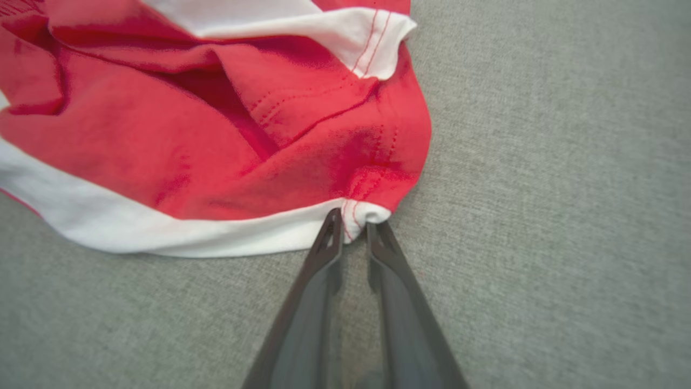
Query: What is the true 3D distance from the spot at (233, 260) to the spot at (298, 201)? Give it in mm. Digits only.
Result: 32
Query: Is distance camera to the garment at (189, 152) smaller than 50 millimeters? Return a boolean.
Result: false
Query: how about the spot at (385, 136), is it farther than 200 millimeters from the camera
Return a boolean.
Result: false
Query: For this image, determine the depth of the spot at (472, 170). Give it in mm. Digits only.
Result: 105
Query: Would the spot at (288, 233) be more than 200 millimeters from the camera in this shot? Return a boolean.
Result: false
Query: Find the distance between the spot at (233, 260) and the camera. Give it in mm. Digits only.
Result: 97
